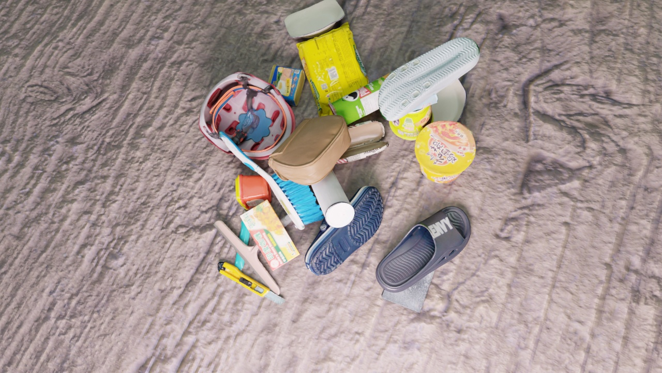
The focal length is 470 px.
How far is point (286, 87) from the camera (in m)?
1.27
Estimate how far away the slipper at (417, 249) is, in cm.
108.8
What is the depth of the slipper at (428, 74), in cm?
104.0
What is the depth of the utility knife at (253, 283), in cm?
116.8
